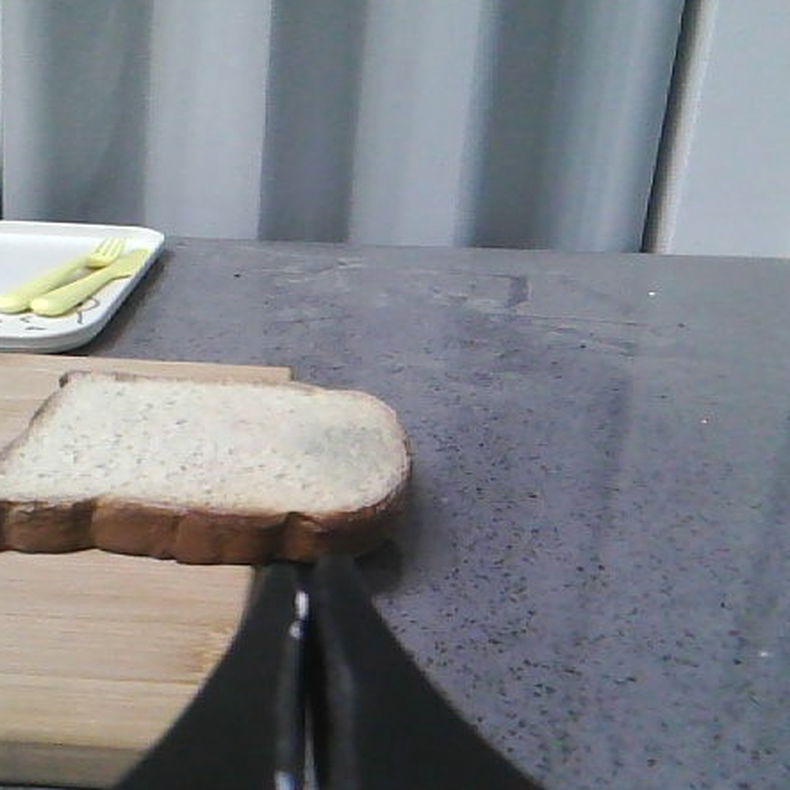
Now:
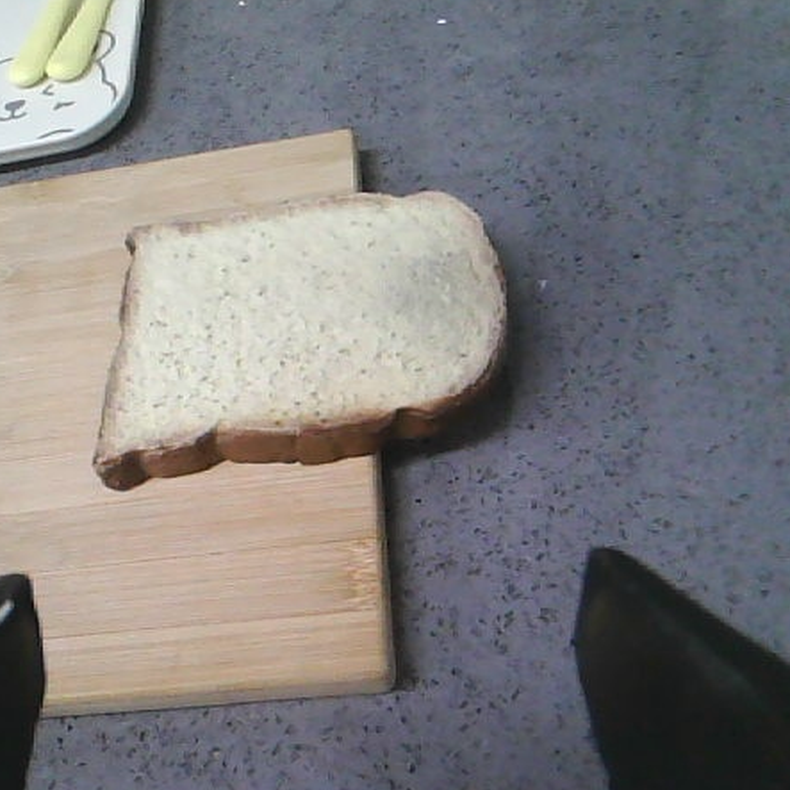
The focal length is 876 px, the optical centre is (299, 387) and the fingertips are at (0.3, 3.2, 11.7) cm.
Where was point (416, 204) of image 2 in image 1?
[340, 396]
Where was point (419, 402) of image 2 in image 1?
[313, 510]
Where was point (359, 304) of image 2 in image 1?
[271, 443]
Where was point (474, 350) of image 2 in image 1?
[374, 488]
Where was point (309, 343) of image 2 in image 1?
[214, 459]
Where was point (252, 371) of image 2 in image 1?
[150, 468]
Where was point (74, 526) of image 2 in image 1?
out of view
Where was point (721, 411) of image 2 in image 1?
[608, 611]
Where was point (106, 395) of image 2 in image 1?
out of view
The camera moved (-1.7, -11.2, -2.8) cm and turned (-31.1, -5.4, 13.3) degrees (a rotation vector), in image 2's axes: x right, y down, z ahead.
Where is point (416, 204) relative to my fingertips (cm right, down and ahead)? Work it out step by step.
Match in image 1: (340, 396)
Lens distortion: small
Without the rotation = (340, 396) rotated by (31.1, 5.4, -13.3) degrees = (377, -151)
Disparity in y = -151 - 204 = -355 px
Pixels from centre = -151 - 387 = -538 px
Depth = (focal length × move down - pixels from centre × move ahead) / disparity = (876 × (-11.2) - (-538) × (-2.8)) / (-355) = (-9811.2 - 1506.4) / (-355) = -11317.6 / (-355) = 31.9 cm
Right of the camera = (x - centre x) × depth / focal length = (416 - 299) × 31.9 / 876 = 4.3 cm
Down from the camera = (y - centre y) × depth / focal length = (204 - 387) × 31.9 / 876 = -6.7 cm
From the fingertips = (right, down, depth) - fingertips = (4.3, -6.7, 31.9) - (0.3, 3.2, 11.7) = (4.0, -9.9, 20.2) cm
Between the fingers? no
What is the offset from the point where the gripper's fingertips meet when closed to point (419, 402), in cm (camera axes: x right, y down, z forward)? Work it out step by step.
Match in image 1: (313, 510)
Lens distortion: small
Without the rotation = (313, 510) rotated by (31.1, 5.4, -13.3) degrees = (373, -1)
Disparity in y = -1 - 402 = -403 px
Pixels from centre = -1 - 387 = -388 px
Depth = (focal length × move down - pixels from centre × move ahead) / disparity = (876 × (-11.2) - (-388) × (-2.8)) / (-403) = (-9811.2 - 1086.4) / (-403) = -10897.6 / (-403) = 27.0 cm
Right of the camera = (x - centre x) × depth / focal length = (419 - 299) × 27.0 / 876 = 3.7 cm
Down from the camera = (y - centre y) × depth / focal length = (402 - 387) × 27.0 / 876 = 0.5 cm
From the fingertips = (right, down, depth) - fingertips = (3.7, 0.5, 27.0) - (0.3, 3.2, 11.7) = (3.4, -2.7, 15.3) cm
Between the fingers? no
